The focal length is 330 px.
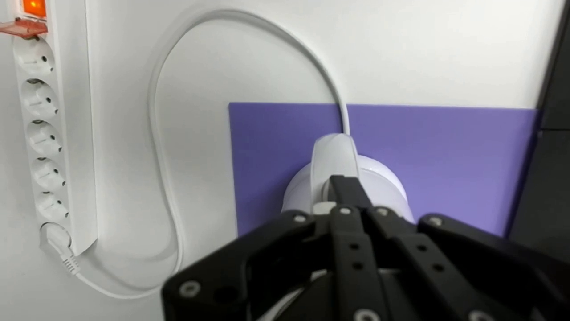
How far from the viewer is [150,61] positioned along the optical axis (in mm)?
337

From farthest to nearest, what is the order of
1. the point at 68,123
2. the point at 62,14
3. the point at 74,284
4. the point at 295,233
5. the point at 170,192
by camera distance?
the point at 74,284 > the point at 170,192 > the point at 68,123 > the point at 62,14 > the point at 295,233

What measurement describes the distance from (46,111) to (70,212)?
4.74 inches

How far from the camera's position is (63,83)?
0.32 m

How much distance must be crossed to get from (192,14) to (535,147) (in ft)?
1.16

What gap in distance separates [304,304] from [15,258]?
56.9cm

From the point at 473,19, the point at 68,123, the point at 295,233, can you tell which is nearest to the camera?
the point at 295,233

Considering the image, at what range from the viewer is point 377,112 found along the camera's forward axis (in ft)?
1.06

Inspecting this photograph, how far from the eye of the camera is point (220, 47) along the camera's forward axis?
321 millimetres

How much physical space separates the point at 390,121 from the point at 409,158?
0.149ft

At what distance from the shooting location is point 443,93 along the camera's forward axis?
12.09 inches

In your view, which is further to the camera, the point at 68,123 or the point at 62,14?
the point at 68,123

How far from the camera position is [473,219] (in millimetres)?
353

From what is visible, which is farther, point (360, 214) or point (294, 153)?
point (294, 153)

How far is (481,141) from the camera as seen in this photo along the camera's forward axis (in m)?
0.32

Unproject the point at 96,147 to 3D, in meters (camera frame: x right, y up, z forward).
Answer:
(-0.225, 0.018, 0.388)

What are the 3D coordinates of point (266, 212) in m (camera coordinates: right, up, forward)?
(-0.024, -0.059, 0.386)

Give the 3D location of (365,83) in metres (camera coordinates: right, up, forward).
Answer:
(0.076, 0.076, 0.313)

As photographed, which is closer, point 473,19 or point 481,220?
point 473,19

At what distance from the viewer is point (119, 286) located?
1.559ft

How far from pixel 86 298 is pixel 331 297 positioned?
538mm

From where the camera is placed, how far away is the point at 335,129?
1.097 ft

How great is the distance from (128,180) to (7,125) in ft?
0.51
